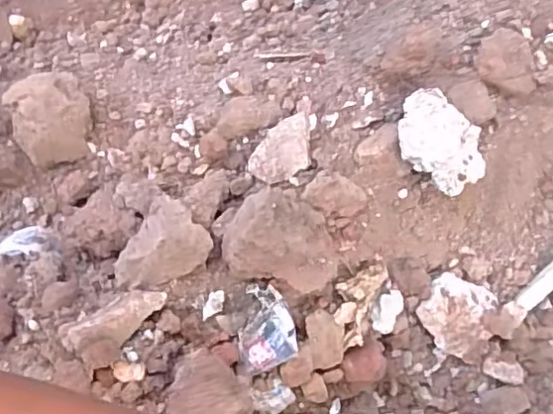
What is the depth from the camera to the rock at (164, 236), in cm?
60.9
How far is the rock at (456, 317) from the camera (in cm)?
67.8
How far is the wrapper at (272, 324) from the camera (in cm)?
60.3
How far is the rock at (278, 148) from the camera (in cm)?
65.7
